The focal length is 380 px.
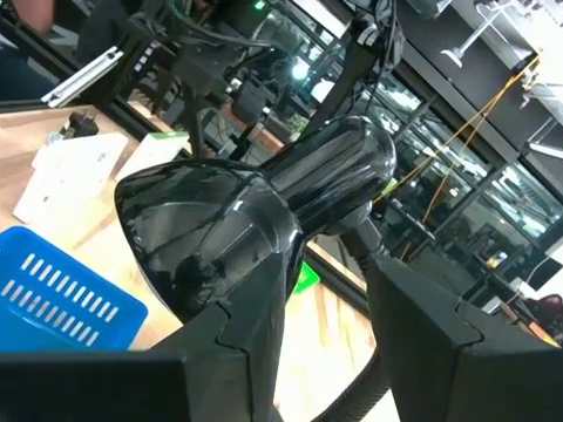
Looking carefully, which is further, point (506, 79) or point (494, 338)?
point (506, 79)

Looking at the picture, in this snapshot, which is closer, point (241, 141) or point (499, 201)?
point (241, 141)

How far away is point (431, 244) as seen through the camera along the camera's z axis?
4.609 m

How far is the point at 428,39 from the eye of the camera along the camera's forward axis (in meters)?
3.936

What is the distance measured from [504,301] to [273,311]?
162.56 inches

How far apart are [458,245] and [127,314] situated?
4.755 metres

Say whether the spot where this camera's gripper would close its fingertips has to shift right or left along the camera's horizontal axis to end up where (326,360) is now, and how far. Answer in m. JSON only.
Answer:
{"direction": "right", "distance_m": 0.049}

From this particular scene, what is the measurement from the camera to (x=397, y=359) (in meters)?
0.090

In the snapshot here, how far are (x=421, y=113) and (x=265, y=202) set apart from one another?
4.586 metres

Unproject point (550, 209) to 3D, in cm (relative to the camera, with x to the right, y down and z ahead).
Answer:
(313.1, -1.9, 427.1)

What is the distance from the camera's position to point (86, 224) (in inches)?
16.82

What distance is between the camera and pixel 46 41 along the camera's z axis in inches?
26.89

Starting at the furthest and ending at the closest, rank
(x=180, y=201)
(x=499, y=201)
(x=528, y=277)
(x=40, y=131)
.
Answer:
1. (x=499, y=201)
2. (x=528, y=277)
3. (x=40, y=131)
4. (x=180, y=201)

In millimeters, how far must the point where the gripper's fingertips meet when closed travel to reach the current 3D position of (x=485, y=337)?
51

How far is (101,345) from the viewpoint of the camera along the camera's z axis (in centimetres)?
29.2

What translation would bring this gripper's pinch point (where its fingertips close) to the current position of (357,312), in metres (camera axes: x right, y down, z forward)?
(0.138, 0.188, 0.660)

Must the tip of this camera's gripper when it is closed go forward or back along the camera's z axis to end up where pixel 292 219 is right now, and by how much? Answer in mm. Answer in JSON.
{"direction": "forward", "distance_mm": 115}

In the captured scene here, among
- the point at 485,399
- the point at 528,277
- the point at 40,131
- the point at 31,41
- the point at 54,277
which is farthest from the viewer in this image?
the point at 528,277

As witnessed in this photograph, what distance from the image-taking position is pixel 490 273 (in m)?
3.643

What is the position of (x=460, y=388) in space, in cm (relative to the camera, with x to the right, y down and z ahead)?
(3.0, 3.0, 6.2)

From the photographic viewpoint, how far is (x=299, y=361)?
1.622 ft

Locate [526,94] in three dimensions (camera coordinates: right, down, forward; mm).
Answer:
(2607, -1243, 3915)

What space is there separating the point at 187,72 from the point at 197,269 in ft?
0.942

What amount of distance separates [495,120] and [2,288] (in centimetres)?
462.4

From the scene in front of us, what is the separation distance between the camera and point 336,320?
66.7 cm

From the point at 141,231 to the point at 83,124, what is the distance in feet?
1.240

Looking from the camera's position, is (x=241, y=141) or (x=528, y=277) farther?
(x=528, y=277)
